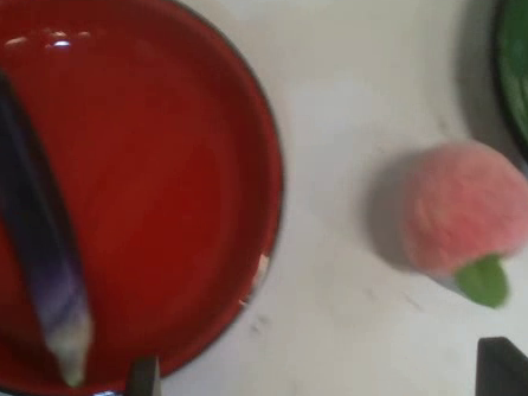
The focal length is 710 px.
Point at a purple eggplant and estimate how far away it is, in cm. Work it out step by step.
Position in the image: (23, 206)
Endpoints: (4, 230), (64, 205)
Size in pixels = √((64 - 4)² + (230 - 205)²) = 65 px
Physical size ≈ 3.7 cm
Distance from the camera = focal length · physical size / size in pixels = 710 · 3.7 / 65 = 40.4 cm
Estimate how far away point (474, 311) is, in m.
0.42
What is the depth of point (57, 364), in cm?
41.0
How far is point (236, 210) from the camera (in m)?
0.42
